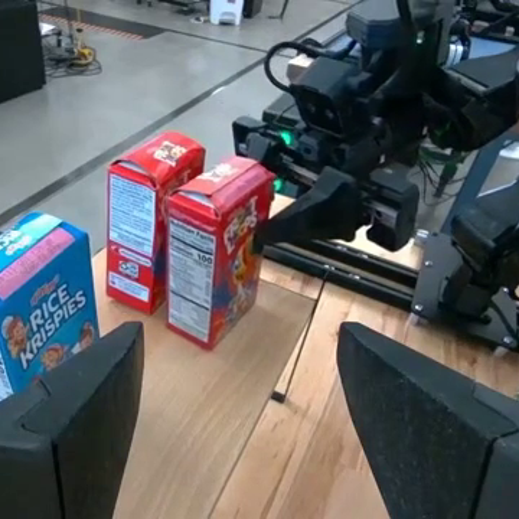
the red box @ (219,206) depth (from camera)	284 mm.
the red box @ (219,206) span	135 mm.
